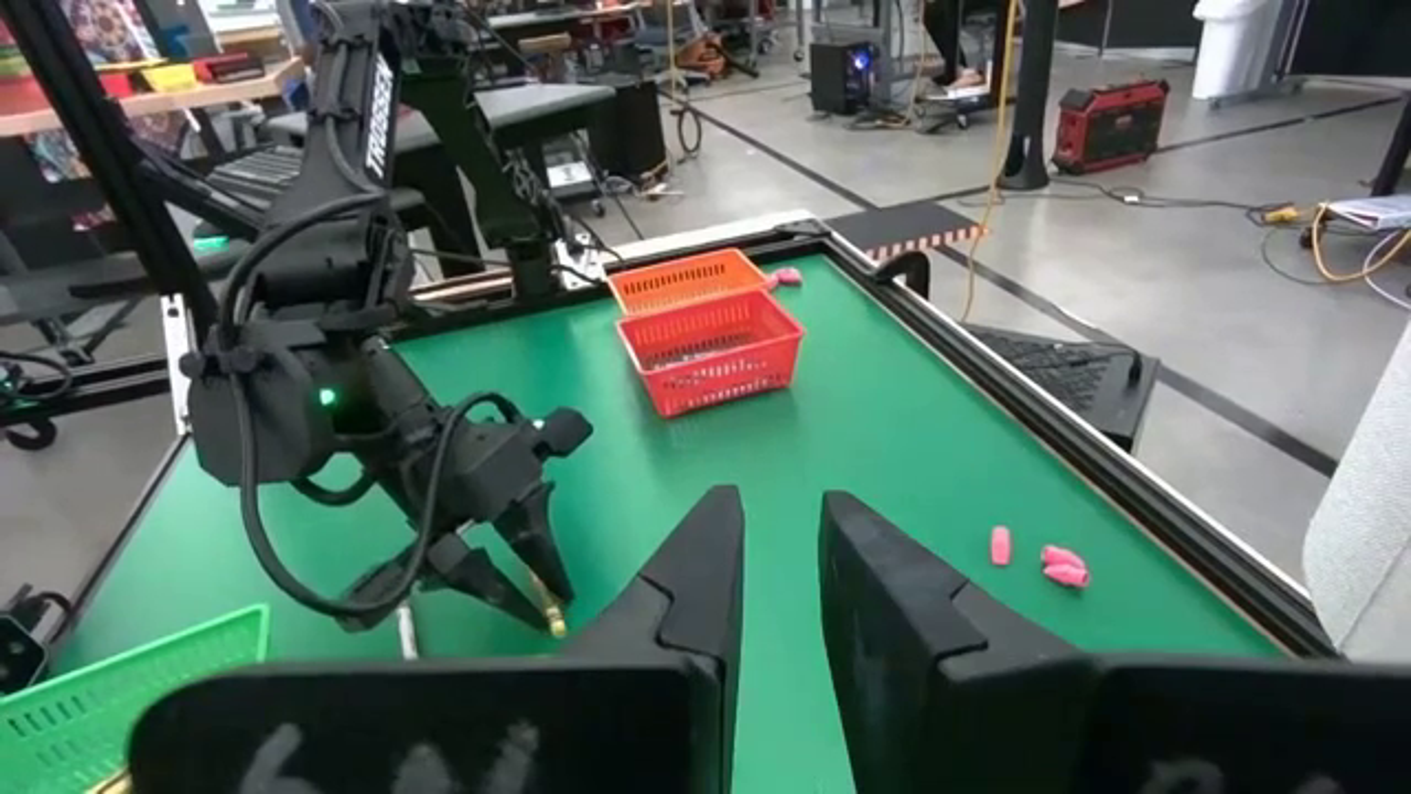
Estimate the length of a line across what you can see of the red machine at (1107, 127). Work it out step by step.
Physical size ~ 49.2 cm
Edge pixels: (1059, 134), (1160, 120)
Size in pixels = sqrt((1160 - 1059)**2 + (134 - 120)**2) = 102 px
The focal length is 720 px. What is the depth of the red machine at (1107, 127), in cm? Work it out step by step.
Distance from the camera = focal length * physical size / size in pixels = 720 * 49.2 / 102 = 347.3 cm
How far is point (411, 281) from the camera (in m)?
0.403
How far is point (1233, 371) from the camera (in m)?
2.002
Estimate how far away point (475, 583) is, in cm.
41.8
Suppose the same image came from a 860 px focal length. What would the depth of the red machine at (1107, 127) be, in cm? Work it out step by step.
Distance from the camera = focal length * physical size / size in pixels = 860 * 49.2 / 102 = 414.8 cm
